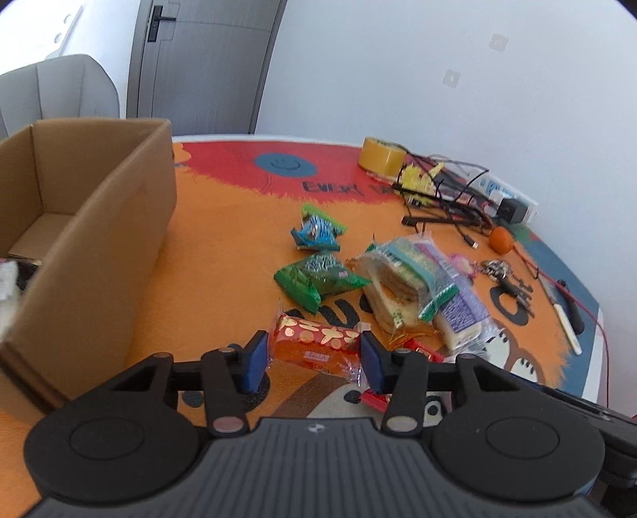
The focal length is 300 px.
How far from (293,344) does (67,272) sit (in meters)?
0.10

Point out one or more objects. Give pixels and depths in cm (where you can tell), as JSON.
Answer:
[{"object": "blue packet", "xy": [316, 233], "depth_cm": 26.1}, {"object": "clear-wrapped biscuit pack", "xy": [397, 291]}, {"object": "orange snack packet", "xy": [314, 345], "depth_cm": 13.7}, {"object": "green packet", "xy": [319, 278], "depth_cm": 20.6}]

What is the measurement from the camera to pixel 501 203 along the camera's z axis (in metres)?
0.49

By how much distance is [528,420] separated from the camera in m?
0.05

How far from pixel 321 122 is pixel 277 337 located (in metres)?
1.33

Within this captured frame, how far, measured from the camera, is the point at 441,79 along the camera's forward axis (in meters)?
0.72

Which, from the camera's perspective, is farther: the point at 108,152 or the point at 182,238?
the point at 182,238

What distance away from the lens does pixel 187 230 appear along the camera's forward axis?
257 mm

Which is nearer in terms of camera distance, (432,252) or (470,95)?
(432,252)

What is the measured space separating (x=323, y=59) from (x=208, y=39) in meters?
0.77

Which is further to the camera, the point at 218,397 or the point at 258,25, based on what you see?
the point at 258,25

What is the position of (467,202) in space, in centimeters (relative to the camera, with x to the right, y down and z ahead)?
(29.4, -12.4, 50.8)

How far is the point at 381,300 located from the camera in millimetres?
222

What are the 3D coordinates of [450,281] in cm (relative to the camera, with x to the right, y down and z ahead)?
(11.8, 1.2, 24.0)

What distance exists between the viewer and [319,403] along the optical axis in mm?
168

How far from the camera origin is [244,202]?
1.039ft

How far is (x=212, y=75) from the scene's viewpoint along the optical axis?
1.46 meters

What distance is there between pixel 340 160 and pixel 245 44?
61.99 inches
